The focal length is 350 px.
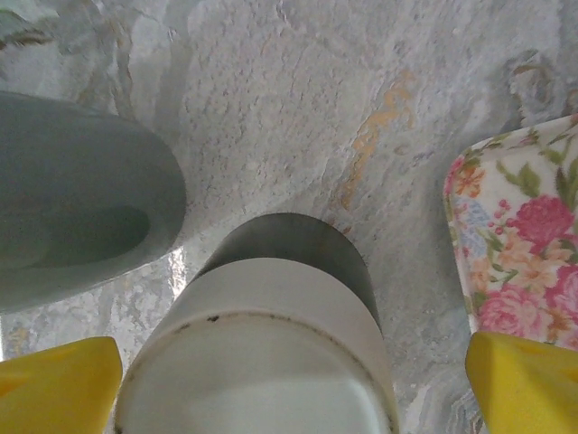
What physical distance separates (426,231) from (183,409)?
0.135m

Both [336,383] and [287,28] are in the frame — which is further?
[287,28]

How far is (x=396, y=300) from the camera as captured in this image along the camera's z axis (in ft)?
0.582

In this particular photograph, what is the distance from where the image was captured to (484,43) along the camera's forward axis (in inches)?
6.38

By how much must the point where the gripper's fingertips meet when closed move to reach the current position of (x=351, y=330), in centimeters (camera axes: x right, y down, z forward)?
(1.3, -0.9, -1.0)

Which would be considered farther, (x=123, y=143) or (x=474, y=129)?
(x=474, y=129)

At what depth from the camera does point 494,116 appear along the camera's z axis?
0.165 metres

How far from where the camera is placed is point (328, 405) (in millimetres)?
77

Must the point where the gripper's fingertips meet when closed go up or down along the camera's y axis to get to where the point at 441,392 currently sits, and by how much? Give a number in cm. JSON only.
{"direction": "down", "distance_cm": 5.5}

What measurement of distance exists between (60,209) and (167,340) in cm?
5.5

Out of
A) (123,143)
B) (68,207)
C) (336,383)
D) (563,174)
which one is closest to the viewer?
(336,383)

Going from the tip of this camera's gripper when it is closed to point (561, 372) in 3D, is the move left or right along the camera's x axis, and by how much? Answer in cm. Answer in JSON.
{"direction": "right", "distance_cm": 5.2}

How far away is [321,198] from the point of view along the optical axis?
0.573ft

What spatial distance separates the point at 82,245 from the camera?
11.5cm

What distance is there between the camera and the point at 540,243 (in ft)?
0.547

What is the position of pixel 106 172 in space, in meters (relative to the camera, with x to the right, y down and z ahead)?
(-0.064, -0.016, 0.122)

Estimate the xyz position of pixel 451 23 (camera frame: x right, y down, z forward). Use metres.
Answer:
(0.075, -0.090, 0.162)

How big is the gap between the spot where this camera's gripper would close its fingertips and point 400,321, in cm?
10.3

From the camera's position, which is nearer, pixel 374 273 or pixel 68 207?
pixel 68 207

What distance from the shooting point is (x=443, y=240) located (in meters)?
0.173

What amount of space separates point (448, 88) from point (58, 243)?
0.560 feet

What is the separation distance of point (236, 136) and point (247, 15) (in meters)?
0.057

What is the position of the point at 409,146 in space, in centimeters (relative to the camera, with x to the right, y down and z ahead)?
(5.7, -3.4, 16.9)

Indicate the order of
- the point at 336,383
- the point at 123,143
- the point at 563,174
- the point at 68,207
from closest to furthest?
1. the point at 336,383
2. the point at 68,207
3. the point at 123,143
4. the point at 563,174

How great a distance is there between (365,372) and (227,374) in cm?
3.1

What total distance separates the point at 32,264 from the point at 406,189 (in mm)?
151

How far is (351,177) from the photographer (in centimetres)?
17.3
